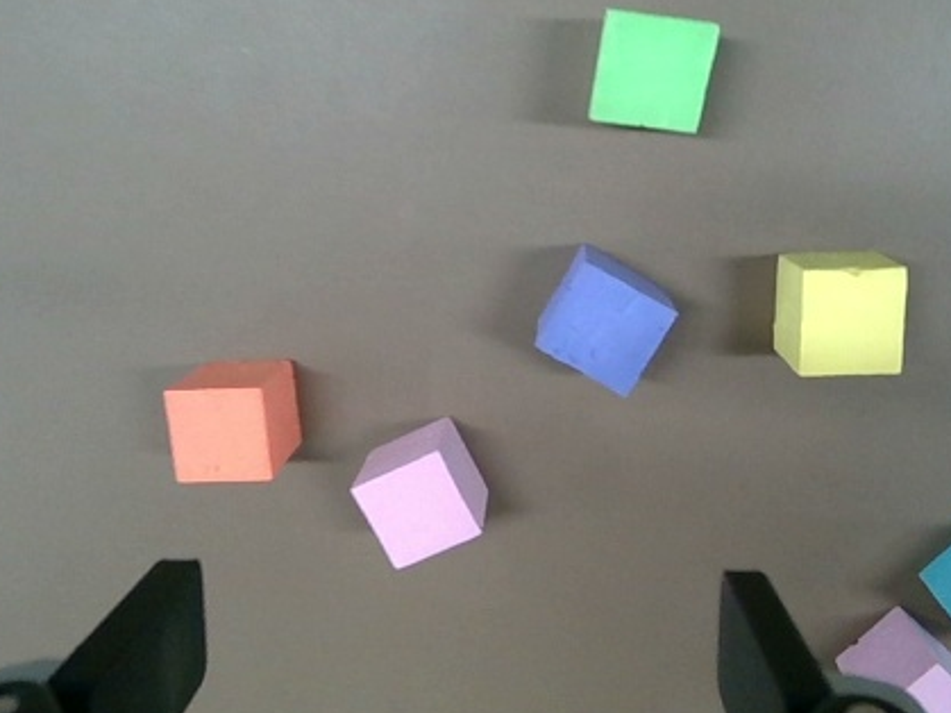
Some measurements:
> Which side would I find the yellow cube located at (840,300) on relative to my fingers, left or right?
right
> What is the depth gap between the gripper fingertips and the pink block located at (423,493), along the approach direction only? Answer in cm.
Around 36.0 cm forward.
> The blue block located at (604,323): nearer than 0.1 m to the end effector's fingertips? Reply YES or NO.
NO.
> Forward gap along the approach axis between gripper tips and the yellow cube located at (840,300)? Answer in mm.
It's 339 mm.
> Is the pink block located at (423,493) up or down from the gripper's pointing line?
Move down.
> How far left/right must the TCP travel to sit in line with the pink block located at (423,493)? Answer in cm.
4.7 cm to the left, roughly.
